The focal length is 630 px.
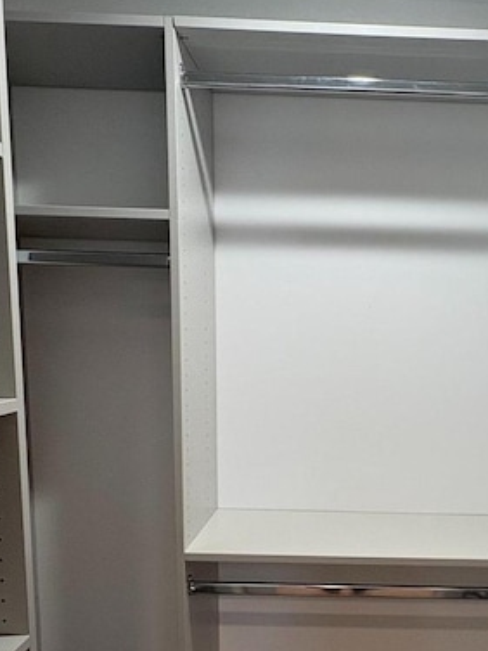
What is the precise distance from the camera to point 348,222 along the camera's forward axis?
1.76 metres

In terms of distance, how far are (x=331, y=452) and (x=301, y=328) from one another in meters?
0.36

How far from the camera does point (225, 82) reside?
154 cm

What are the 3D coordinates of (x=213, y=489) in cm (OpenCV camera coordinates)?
(-8, 47, 178)

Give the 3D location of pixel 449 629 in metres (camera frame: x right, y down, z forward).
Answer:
(0.60, 0.90, 1.69)

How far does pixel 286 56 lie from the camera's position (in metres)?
1.57

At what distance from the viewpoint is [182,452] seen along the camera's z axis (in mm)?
1500

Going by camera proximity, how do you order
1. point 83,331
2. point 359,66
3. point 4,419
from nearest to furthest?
point 4,419 < point 359,66 < point 83,331

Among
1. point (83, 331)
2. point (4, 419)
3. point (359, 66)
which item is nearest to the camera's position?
point (4, 419)

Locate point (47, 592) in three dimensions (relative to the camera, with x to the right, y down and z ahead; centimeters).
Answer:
(-56, 79, 188)

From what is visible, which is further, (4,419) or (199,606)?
(199,606)

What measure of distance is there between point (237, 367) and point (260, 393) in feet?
0.32

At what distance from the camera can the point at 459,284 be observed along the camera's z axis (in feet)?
5.62

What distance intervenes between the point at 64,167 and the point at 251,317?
63cm

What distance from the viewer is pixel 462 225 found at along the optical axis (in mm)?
1716

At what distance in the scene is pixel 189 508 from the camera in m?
1.53

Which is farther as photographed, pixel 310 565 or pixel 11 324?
pixel 310 565

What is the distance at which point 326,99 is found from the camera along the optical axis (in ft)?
5.82

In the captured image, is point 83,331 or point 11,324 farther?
point 83,331

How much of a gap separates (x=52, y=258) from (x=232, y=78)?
24.2 inches

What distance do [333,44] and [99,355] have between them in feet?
3.31

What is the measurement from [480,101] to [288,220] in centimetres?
58

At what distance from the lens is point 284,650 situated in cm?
177
